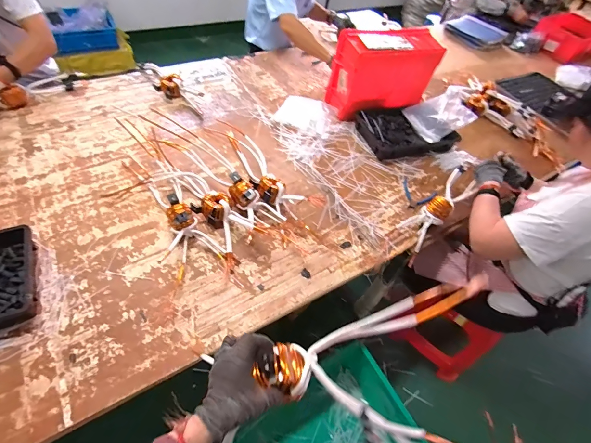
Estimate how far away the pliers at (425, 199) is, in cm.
112.1
